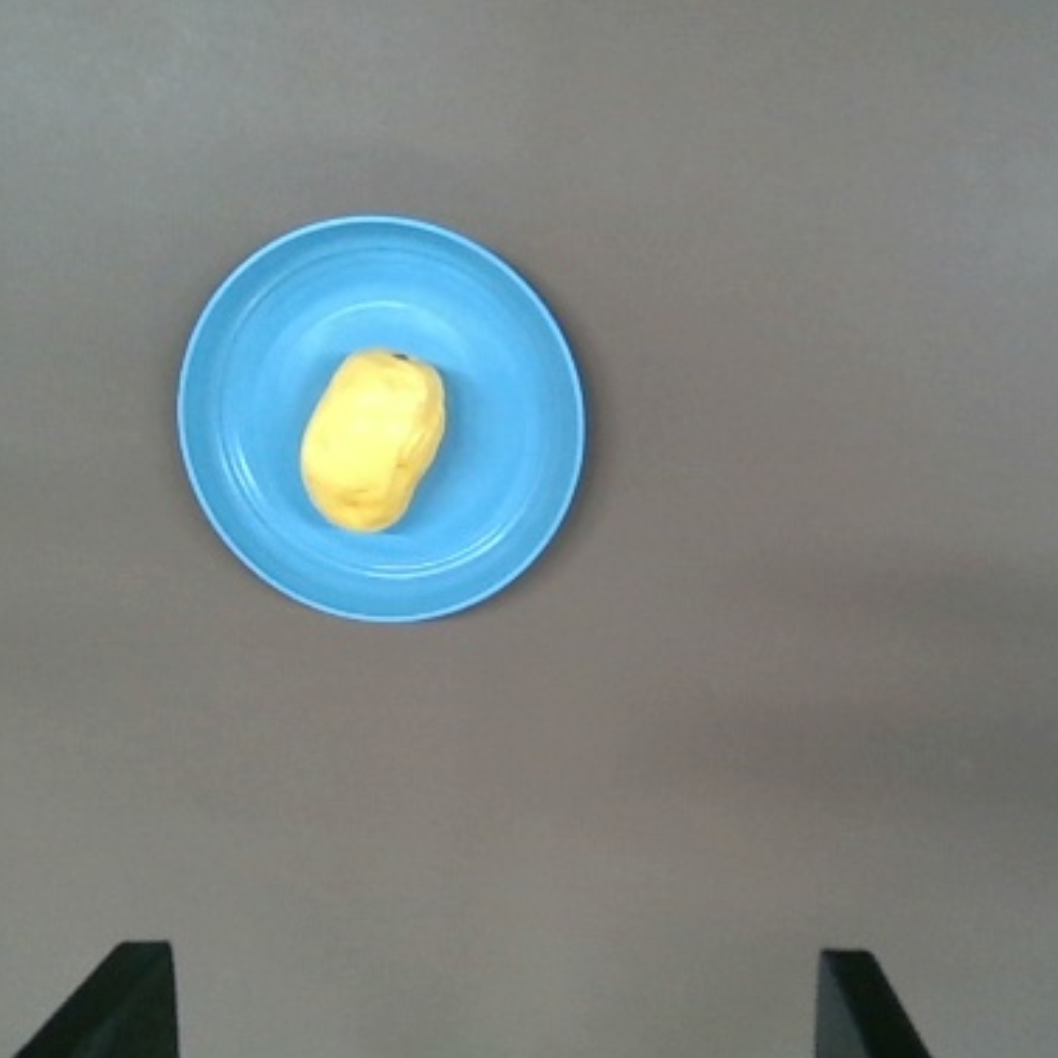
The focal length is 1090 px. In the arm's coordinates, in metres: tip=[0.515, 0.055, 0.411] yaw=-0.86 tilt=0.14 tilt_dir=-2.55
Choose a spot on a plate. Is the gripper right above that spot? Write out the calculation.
Plate: pixel (516, 527)
Where the gripper would land: (559, 499)
Error right in the picture ≈ -0.023 m
Error up in the picture ≈ -0.016 m
Picture right, in the arm's axes = (cos(yaw), sin(yaw)) = (cos(-0.86), sin(-0.86)) = (0.652, -0.758)
Picture up, in the arm's axes = (-sin(yaw), cos(yaw)) = (0.758, 0.652)
Move = error right * picture right + error up * picture up = -0.023 * (0.652, -0.758) + (-0.016) * (0.758, 0.652) = (-0.027, 0.007) m
New position = tip + move = (0.515, 0.055) + (-0.027, 0.007) = (0.488, 0.062) m
Length of the move = sqrt((-0.027)^2 + 0.007^2) = 0.028 m
Lined up (within 0.02 m)? 0.028 >= 0.02, so no
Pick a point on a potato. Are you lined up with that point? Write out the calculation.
Potato: pixel (372, 440)
Where the gripper would land: (559, 499)
Error right in the picture ≈ -0.086 m
Error up in the picture ≈ 0.034 m
Picture right, in the arm's axes = (cos(yaw), sin(yaw)) = (cos(-0.86), sin(-0.86)) = (0.652, -0.758)
Picture up, in the arm's axes = (-sin(yaw), cos(yaw)) = (0.758, 0.652)
Move = error right * picture right + error up * picture up = -0.086 * (0.652, -0.758) + 0.034 * (0.758, 0.652) = (-0.030, 0.087) m
New position = tip + move = (0.515, 0.055) + (-0.030, 0.087) = (0.485, 0.142) m
Length of the move = sqrt((-0.030)^2 + 0.087^2) = 0.092 m
Lined up (within 0.02 m)? 0.092 >= 0.02, so no
